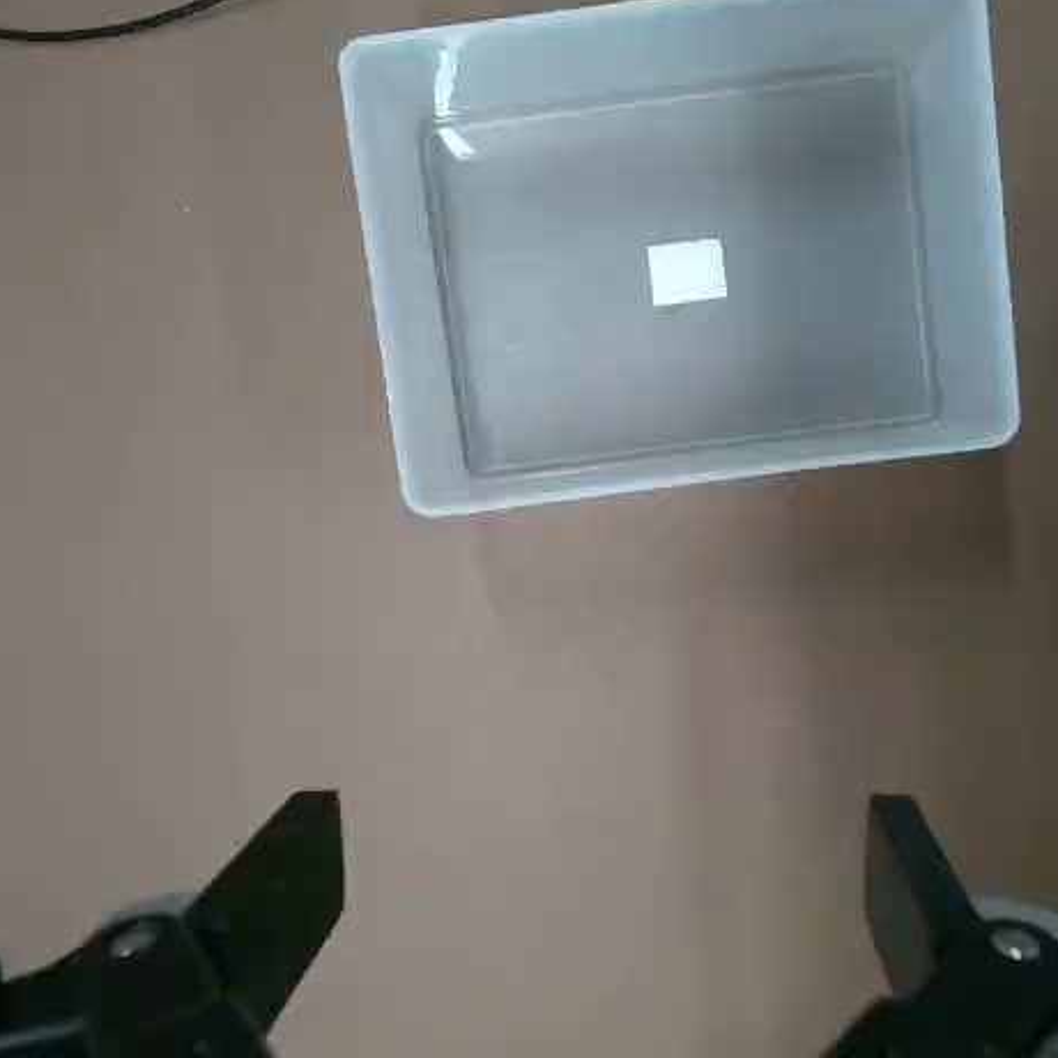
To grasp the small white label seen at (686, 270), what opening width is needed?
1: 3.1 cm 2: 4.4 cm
2
